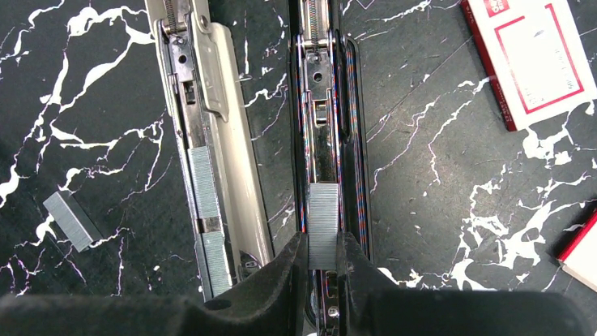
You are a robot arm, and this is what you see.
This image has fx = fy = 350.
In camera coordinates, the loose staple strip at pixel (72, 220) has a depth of 7.9 in.
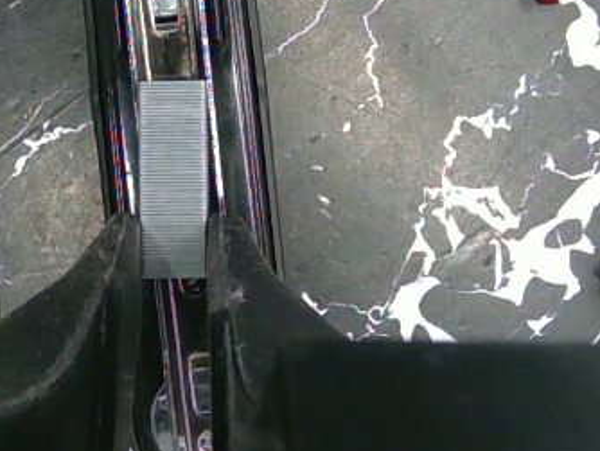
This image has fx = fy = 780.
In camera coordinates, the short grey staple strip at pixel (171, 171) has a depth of 5.8 in.
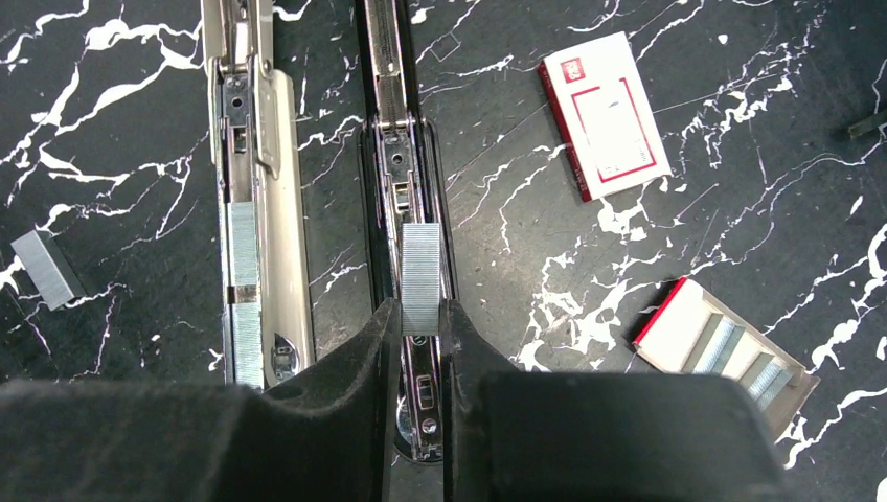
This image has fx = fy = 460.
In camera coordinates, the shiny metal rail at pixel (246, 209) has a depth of 7.2 in.
